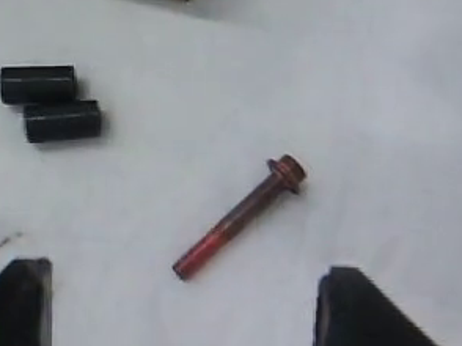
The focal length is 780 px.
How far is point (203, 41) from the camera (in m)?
0.388
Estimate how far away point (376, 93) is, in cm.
37.8
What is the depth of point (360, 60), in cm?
38.4
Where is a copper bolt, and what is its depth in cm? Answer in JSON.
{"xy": [286, 176], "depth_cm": 35.4}
